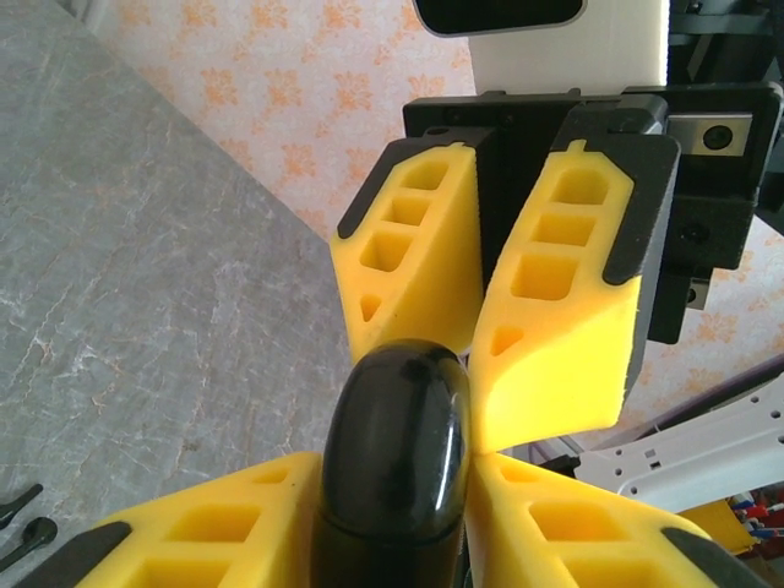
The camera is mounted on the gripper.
On the wrist cam picture, the black earbud located at [39, 533] is away from where the fingers aim, vertically, by 16.5 centimeters down.
The fingertips would draw level with the black earbud located at [39, 533] after a forward move of 11.1 centimeters.
From the hand's current position, the black earbud located at [39, 533] is to the left.
